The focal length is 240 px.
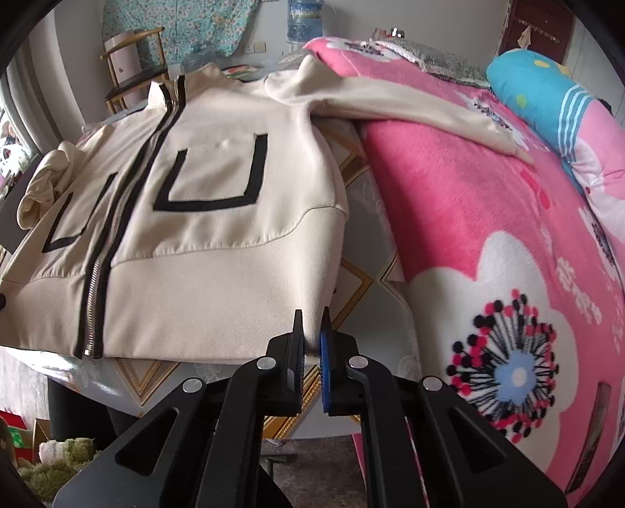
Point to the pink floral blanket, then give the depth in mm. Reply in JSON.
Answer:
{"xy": [488, 235], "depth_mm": 181}

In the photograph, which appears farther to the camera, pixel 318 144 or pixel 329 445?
pixel 329 445

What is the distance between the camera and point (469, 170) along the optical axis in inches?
8.91

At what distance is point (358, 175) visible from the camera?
233 millimetres

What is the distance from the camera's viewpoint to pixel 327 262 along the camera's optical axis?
5.51 inches

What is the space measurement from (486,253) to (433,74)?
24.43 inches

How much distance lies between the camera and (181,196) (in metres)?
0.225

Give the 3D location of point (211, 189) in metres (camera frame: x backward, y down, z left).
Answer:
(-0.230, -0.072, 0.102)

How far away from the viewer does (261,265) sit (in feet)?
0.591

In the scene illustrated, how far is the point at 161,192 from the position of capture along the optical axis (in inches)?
8.97

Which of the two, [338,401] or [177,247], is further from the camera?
[177,247]

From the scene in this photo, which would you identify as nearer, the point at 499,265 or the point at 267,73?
the point at 499,265

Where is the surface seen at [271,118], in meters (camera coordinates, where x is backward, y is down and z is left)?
(-0.283, -0.189, 0.051)

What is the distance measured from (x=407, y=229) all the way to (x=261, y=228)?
141 millimetres

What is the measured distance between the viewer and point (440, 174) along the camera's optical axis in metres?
0.222

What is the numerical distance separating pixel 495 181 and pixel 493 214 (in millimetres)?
77

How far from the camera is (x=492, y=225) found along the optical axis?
0.185 metres

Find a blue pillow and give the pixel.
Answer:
(547, 94)

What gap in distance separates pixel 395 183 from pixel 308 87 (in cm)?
21.9
